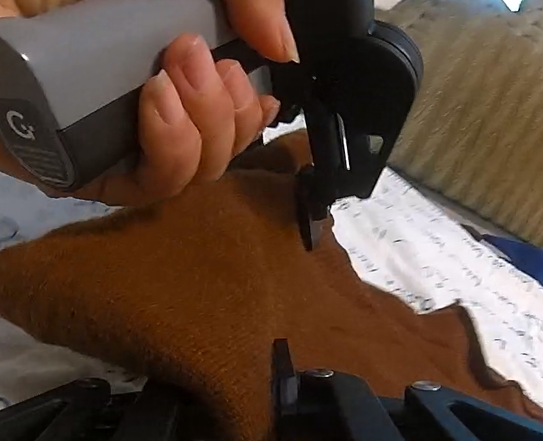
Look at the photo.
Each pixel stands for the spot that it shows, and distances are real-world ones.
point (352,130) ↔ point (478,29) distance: 111 centimetres
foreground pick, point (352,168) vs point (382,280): Point (352,168)
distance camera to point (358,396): 9 centimetres
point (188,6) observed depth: 12 centimetres
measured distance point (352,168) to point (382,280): 20 centimetres
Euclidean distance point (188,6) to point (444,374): 28 centimetres
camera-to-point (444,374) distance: 30 centimetres
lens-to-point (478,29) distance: 109 centimetres
